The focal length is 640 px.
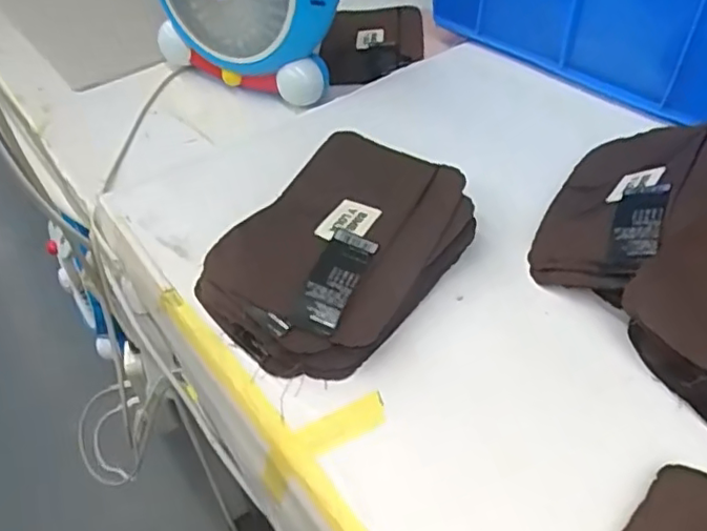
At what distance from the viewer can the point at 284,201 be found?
52.3 centimetres

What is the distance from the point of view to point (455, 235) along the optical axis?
50.5 centimetres

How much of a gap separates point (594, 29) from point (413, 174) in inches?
11.70

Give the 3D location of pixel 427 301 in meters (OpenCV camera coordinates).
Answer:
(0.056, 0.028, 0.494)

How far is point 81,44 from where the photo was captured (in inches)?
36.12

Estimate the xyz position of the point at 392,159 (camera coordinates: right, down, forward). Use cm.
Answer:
(3.4, -9.2, 55.5)

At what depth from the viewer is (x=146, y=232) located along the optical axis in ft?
1.753

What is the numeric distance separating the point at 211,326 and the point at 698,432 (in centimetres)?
33.9

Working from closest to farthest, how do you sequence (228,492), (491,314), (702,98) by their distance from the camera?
(491,314) < (702,98) < (228,492)

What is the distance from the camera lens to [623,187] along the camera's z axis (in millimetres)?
538

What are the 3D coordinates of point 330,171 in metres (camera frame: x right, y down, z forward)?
(-0.019, -0.078, 0.533)

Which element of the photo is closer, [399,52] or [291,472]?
[291,472]

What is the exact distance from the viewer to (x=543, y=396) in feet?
1.434

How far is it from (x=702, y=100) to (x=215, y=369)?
53.7 centimetres

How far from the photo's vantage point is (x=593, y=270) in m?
0.479

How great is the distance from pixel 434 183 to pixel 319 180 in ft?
0.313

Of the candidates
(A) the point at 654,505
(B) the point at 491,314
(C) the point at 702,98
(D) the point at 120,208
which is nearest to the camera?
(A) the point at 654,505

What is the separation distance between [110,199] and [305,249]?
199mm

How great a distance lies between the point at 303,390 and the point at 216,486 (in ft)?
2.517

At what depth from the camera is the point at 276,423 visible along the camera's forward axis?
0.424m

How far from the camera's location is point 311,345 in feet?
1.424

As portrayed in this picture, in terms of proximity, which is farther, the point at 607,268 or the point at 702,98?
the point at 702,98

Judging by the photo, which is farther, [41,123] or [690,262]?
[41,123]
